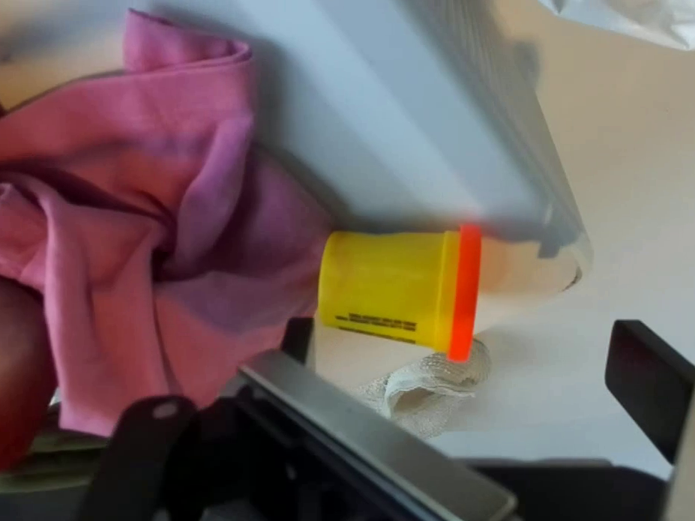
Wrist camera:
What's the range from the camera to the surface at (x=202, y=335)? 0.20 m
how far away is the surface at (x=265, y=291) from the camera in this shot 0.21 m
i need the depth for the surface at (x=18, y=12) 0.16 m
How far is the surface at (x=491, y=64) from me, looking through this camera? 0.21 m
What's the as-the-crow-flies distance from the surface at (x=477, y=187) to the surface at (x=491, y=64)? 0.05 m
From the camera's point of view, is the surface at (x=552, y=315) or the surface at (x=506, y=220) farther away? the surface at (x=552, y=315)
